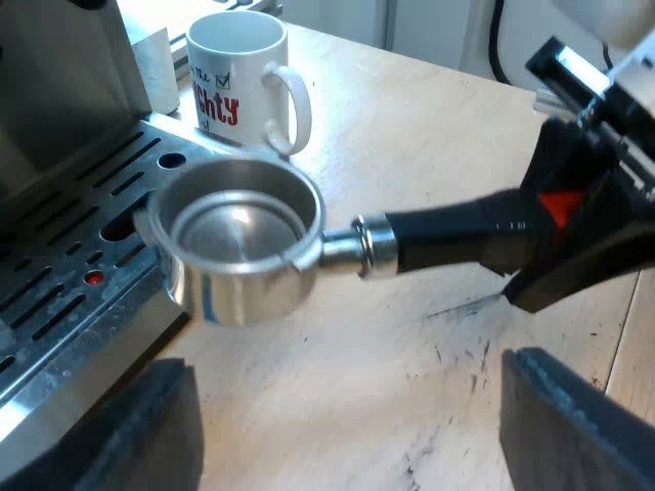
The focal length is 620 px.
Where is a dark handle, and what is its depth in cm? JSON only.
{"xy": [498, 230], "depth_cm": 25.5}
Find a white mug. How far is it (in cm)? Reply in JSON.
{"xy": [242, 76], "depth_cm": 48.5}
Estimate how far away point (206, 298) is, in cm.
22.0
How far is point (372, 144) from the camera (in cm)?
56.1
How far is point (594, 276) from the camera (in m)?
0.271
